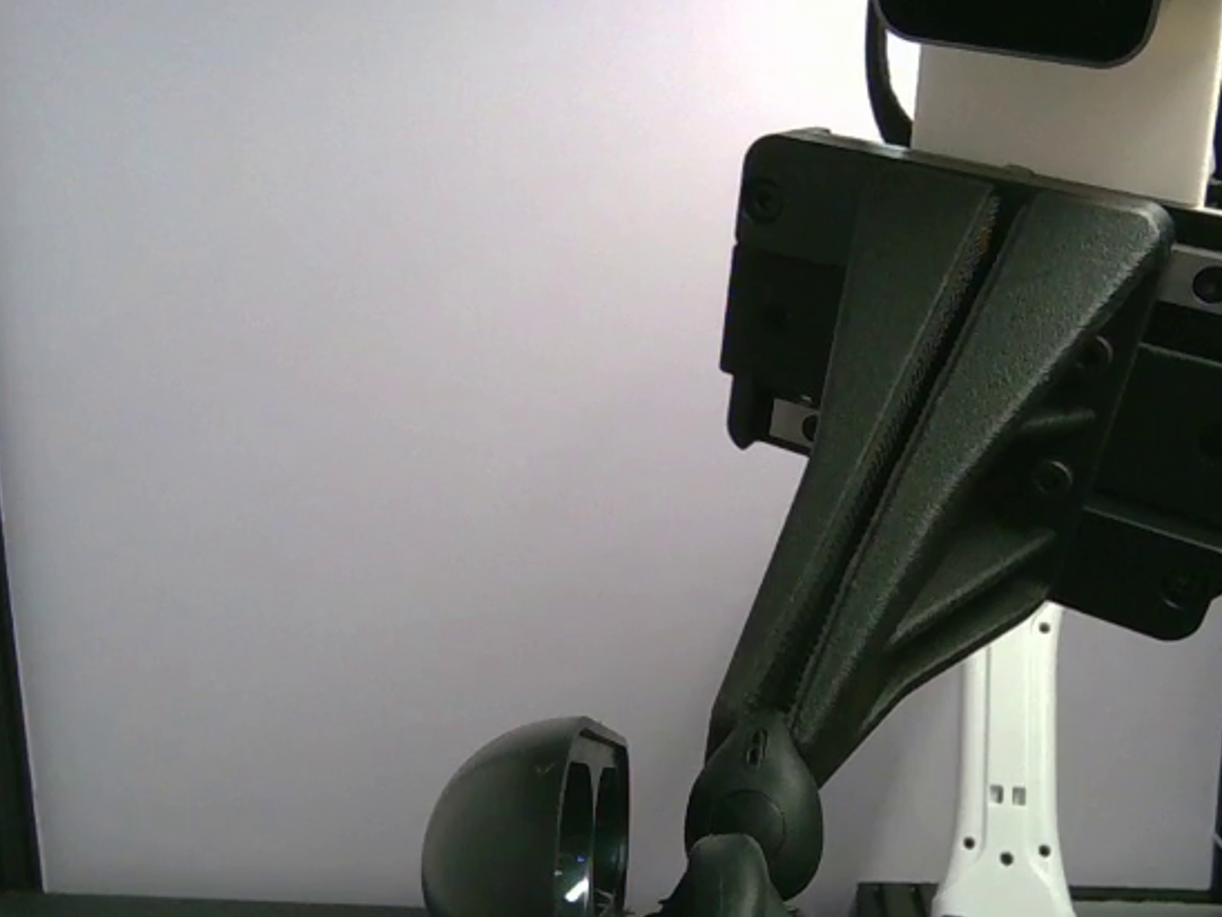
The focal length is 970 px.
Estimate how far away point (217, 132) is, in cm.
72.7
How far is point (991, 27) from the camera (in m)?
0.14
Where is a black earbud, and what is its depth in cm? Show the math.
Position in the image: (757, 811)
Edge pixels: (704, 763), (824, 828)
Apparent span = sqrt((824 - 704)^2 + (828 - 763)^2) = 136 px
Actual span ≈ 1.6 cm
Depth = focal length * actual span / apparent span = 970 * 1.6 / 136 = 11.4 cm
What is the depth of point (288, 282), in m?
0.74
